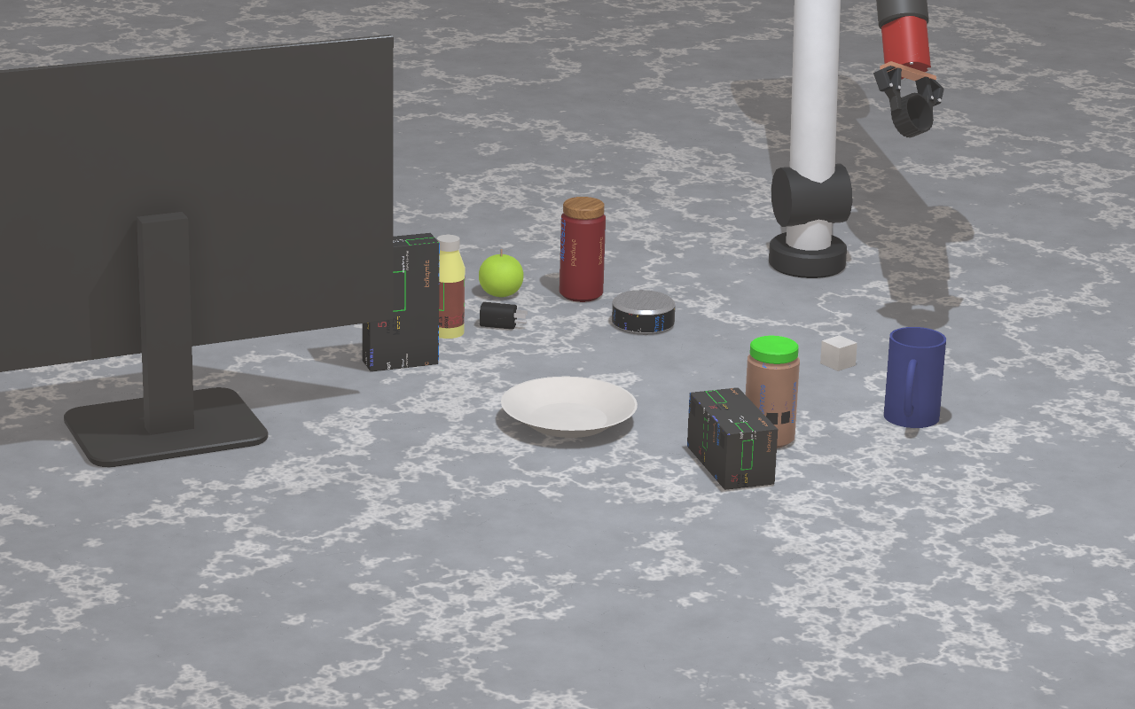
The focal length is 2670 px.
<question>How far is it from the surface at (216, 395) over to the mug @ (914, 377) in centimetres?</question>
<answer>Straight line: 87 centimetres.</answer>
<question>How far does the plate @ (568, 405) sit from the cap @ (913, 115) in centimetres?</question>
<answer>Estimated: 59 centimetres.</answer>
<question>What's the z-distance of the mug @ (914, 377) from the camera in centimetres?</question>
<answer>It's about 329 centimetres away.</answer>
